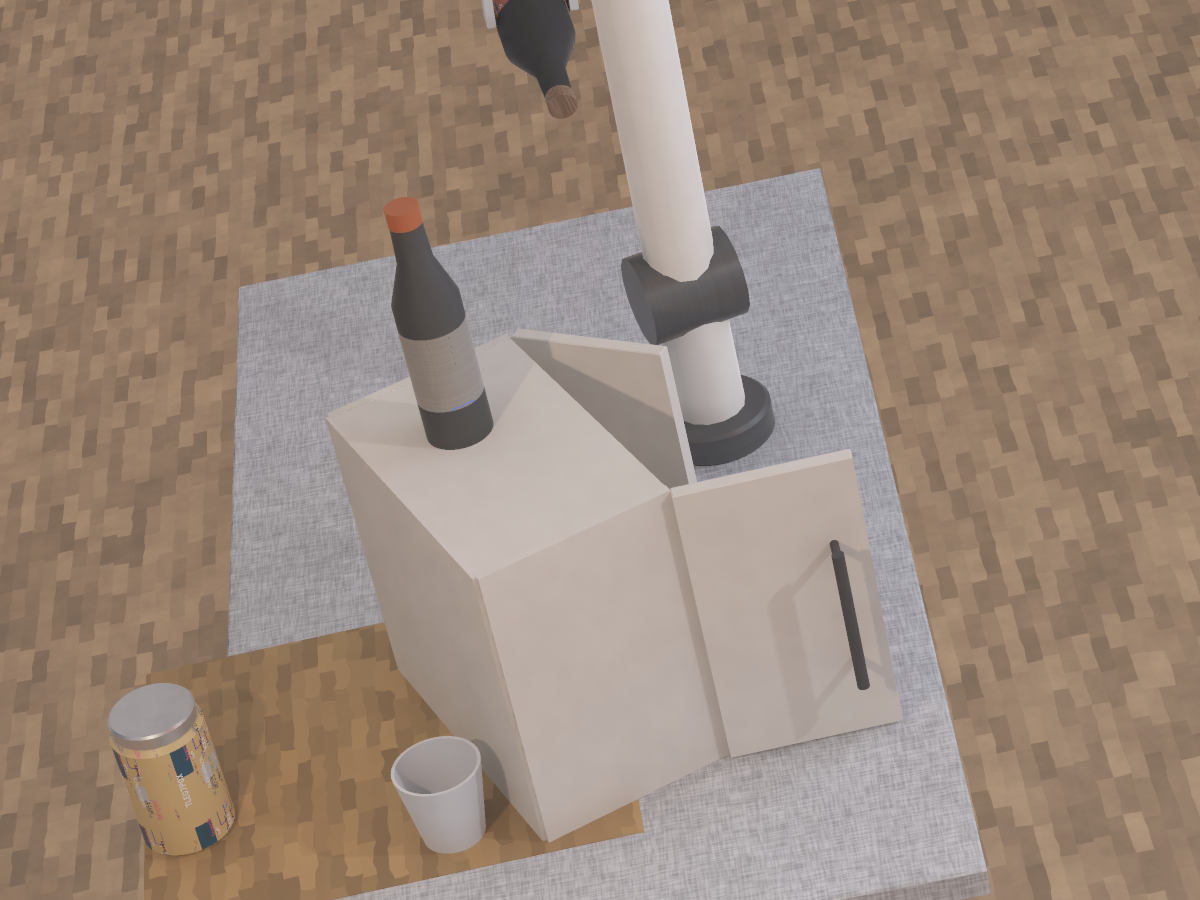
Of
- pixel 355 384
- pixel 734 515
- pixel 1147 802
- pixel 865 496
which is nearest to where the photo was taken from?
pixel 734 515

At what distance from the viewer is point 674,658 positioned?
311.2 cm

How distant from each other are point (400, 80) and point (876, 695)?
3.233 m

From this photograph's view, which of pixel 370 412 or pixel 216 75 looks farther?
pixel 216 75

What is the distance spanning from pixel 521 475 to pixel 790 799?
36.4 cm

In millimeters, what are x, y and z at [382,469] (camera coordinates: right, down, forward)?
(-188, 17, 3141)

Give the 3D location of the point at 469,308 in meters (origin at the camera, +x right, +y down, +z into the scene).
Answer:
(-0.140, -0.152, 3.890)

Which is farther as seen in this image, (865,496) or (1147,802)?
(1147,802)

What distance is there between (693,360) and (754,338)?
0.230 metres

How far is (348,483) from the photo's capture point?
3.251 m

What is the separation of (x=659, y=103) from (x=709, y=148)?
2.496 meters

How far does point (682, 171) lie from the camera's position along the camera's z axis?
3.390 meters

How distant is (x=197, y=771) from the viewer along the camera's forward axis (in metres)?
3.178

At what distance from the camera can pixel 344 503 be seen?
363.1cm

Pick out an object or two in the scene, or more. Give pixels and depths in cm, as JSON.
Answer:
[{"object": "cup", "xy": [443, 792], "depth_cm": 310.1}, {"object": "jar", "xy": [170, 769], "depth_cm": 316.1}]

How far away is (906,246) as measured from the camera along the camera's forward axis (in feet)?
17.935

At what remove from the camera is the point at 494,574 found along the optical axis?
9.790ft

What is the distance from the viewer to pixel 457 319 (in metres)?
3.084
